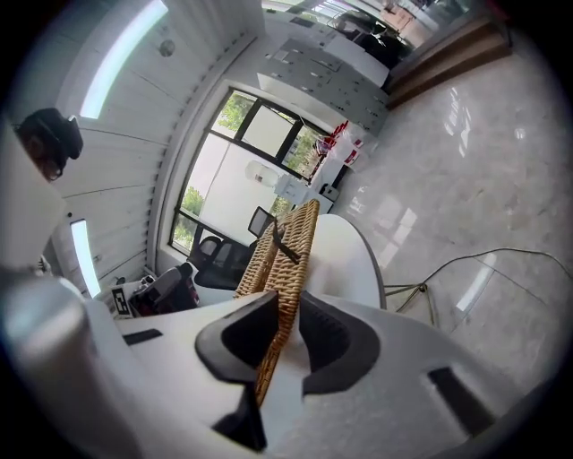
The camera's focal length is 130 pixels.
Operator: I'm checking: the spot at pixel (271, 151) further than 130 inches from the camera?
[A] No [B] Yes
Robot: A
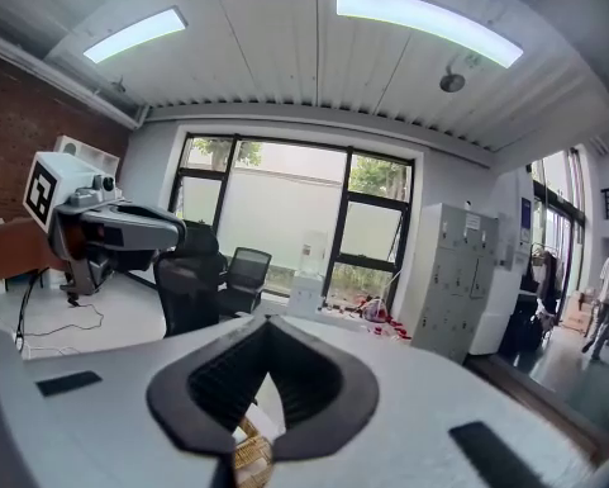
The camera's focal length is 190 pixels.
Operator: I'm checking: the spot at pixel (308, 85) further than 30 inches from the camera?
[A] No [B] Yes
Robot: B
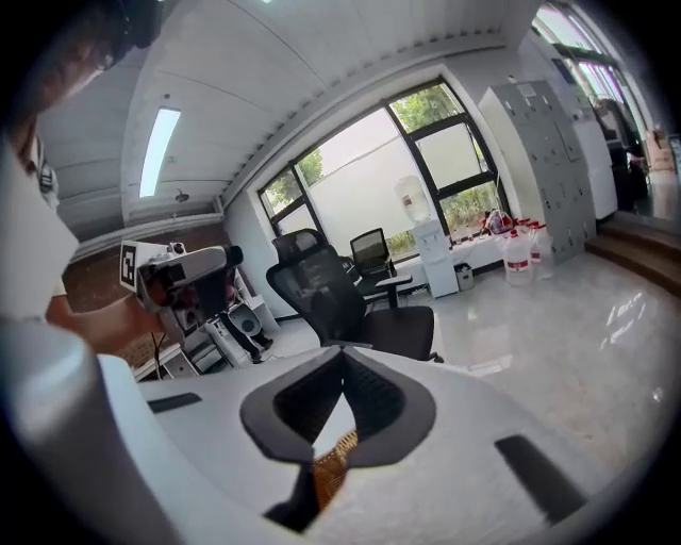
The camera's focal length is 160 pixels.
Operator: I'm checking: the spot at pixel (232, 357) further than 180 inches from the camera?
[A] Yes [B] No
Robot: B
